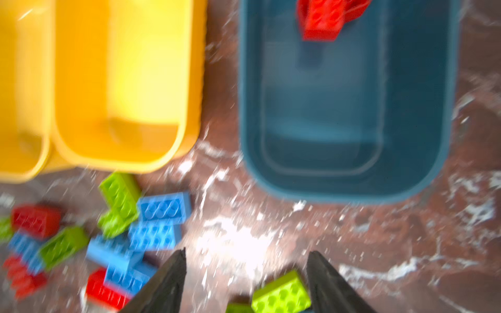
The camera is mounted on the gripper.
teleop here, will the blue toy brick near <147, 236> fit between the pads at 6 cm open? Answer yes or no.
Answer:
yes
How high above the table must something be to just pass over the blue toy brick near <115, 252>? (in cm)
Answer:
It reaches 3.2 cm.
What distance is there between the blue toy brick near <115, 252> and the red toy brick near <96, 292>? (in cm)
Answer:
Approximately 7.7 cm.
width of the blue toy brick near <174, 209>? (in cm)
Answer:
3.4 cm, roughly.
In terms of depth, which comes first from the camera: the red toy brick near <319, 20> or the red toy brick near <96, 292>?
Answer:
The red toy brick near <319, 20> is nearer.
